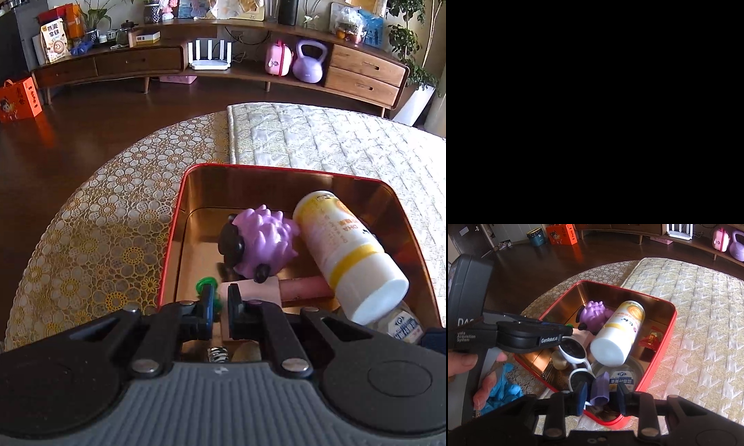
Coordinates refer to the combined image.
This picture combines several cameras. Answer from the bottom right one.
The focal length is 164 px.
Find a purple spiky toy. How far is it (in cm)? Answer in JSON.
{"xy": [594, 314], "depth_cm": 24.2}
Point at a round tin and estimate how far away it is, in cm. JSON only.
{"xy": [623, 377], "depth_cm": 18.3}
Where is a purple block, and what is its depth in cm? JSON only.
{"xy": [600, 388], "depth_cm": 14.8}
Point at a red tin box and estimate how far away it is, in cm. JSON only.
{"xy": [668, 333], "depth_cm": 19.8}
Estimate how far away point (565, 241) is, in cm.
178.6
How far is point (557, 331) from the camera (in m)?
0.164
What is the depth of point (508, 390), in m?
0.226
